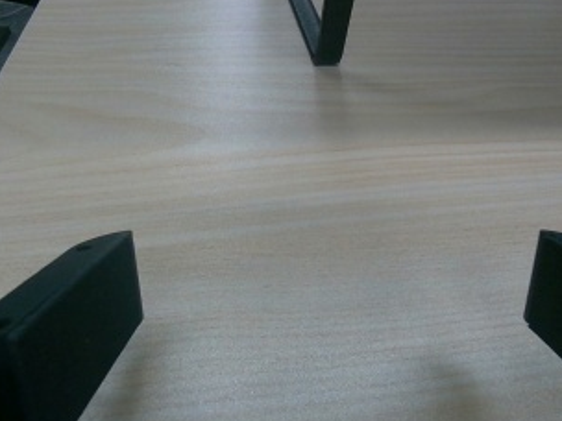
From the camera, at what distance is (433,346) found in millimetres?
141

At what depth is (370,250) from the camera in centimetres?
16.8

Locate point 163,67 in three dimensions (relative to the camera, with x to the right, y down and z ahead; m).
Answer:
(-0.071, -0.087, 0.247)

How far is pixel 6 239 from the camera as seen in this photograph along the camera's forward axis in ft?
0.53

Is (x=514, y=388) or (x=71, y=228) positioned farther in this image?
(x=71, y=228)

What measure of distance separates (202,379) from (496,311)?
0.11m

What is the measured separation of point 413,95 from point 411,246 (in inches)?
4.70

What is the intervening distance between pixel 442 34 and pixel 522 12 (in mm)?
100

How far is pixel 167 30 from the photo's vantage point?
0.903 feet

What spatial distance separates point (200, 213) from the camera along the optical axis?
175 millimetres

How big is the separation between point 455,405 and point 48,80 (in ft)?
0.83

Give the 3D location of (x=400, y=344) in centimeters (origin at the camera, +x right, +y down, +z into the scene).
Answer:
(4.3, 4.8, 14.2)

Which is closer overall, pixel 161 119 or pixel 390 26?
pixel 161 119

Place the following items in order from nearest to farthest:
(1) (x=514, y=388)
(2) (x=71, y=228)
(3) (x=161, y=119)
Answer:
(1) (x=514, y=388)
(2) (x=71, y=228)
(3) (x=161, y=119)

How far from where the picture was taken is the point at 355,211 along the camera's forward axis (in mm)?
182

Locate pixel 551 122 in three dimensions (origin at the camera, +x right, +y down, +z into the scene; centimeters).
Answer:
(16.7, -5.4, 23.9)

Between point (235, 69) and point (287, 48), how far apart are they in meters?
0.04

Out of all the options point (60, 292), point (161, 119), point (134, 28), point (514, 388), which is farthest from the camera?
point (134, 28)

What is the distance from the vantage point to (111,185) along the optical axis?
0.599 feet

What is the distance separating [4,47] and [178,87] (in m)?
1.29

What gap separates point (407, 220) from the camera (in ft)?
0.59

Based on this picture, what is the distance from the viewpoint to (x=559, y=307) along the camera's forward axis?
86 mm

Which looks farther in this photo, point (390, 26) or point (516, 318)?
point (390, 26)
